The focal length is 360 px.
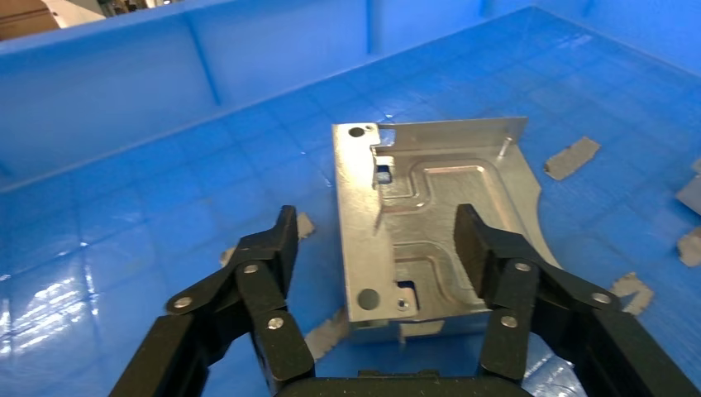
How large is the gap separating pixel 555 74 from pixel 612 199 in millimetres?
168

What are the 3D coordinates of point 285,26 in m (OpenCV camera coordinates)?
(-0.057, -0.153, 0.309)

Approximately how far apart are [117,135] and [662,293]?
403mm

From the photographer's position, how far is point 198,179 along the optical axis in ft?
0.92

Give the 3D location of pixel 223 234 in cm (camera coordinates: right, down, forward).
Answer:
(-8.7, 2.1, 24.5)

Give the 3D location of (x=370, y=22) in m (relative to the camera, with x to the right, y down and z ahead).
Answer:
(0.019, -0.176, 0.350)

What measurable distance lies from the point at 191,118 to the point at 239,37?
82mm

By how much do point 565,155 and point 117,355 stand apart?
0.34 meters

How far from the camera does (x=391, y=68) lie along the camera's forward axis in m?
0.38

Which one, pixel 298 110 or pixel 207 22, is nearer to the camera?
pixel 207 22

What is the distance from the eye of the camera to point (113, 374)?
0.19 m

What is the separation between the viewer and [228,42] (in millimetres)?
294

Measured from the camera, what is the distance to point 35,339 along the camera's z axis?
0.20 metres

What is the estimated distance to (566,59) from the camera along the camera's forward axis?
0.38 m

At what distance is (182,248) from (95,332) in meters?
0.07

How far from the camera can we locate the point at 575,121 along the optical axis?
317mm

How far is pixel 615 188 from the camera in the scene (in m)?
0.27

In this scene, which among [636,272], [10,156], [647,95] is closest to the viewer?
[636,272]

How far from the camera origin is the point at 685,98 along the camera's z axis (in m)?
0.33

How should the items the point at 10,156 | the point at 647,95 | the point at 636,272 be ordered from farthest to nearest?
the point at 647,95
the point at 10,156
the point at 636,272

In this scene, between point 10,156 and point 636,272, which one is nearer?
point 636,272

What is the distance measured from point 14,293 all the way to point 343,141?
226mm
